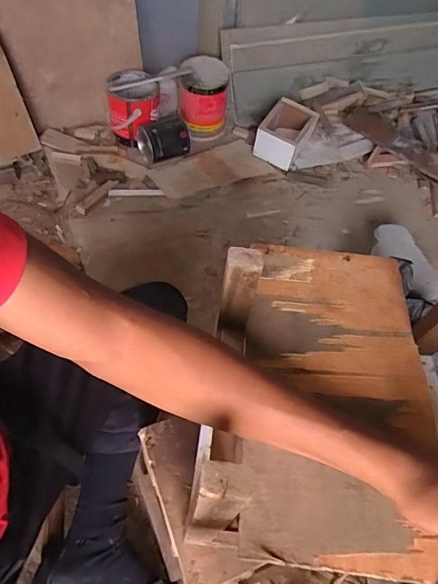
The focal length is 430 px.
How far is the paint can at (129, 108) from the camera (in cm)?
126.2
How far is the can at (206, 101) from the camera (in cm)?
130.6
